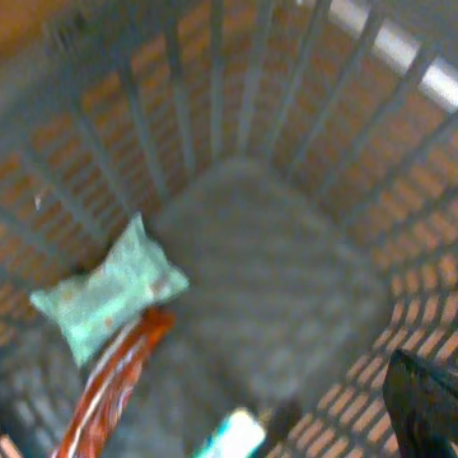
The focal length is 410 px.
Distance between end-effector fingertips and the pale green packet at pixel [90, 304]?
A. 51 cm B. 28 cm C. 92 cm D. 15 cm
B. 28 cm
